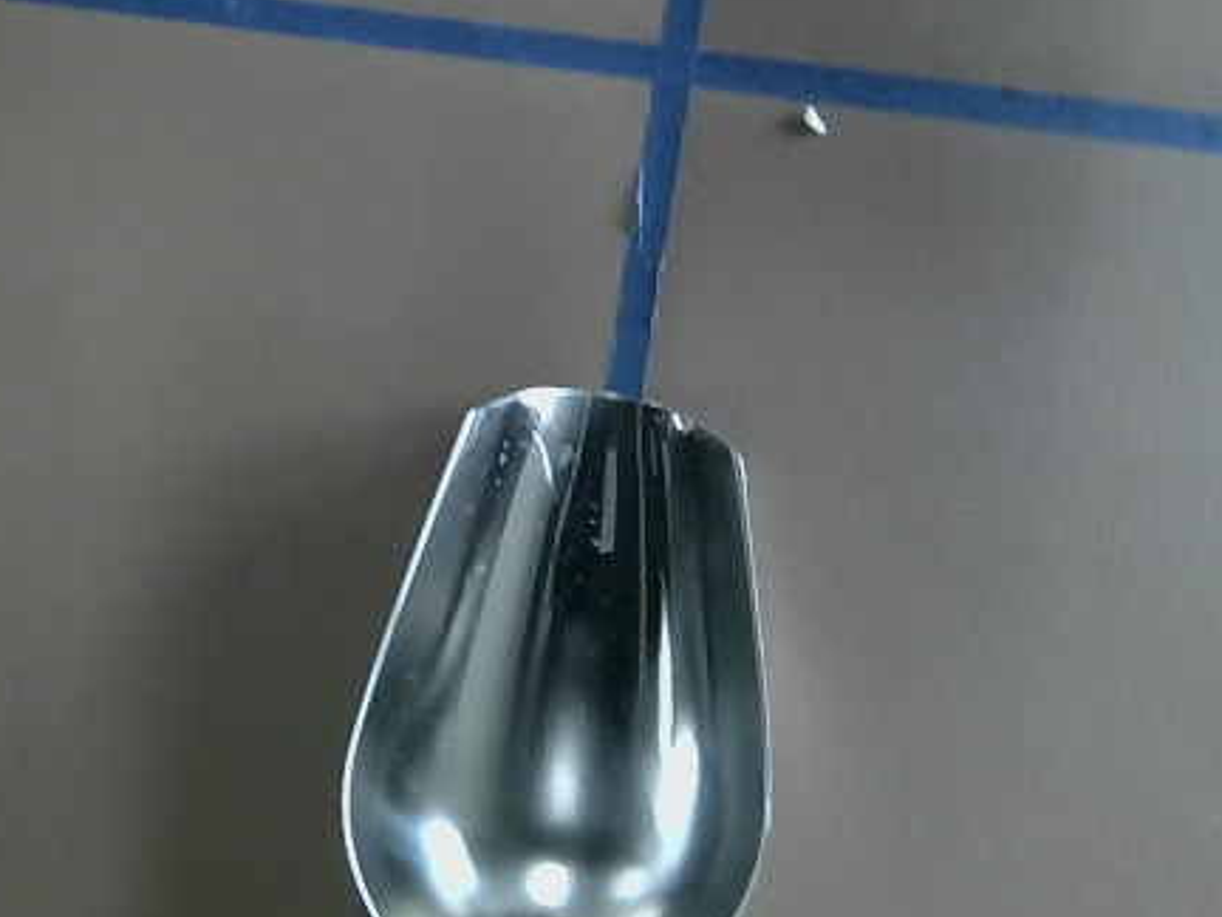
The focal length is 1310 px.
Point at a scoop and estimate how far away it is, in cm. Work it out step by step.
Position in the image: (558, 711)
Edges: (378, 658), (770, 767)
Size in pixels = √((770 − 378)² + (767 − 658)²) = 407 px
True size ≈ 9.7 cm
Distance = focal length × true size ÷ size in pixels = 1310 × 9.7 ÷ 407 = 31.2 cm
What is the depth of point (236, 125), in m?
0.36
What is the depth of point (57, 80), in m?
0.36
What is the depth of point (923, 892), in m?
0.33
